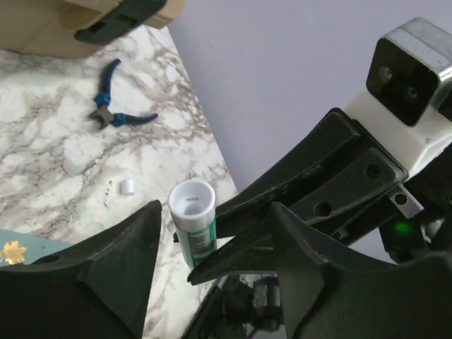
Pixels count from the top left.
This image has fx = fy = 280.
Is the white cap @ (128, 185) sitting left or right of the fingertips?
left
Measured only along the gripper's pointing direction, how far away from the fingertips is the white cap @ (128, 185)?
approximately 174 millimetres
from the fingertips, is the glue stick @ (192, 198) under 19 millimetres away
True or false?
false
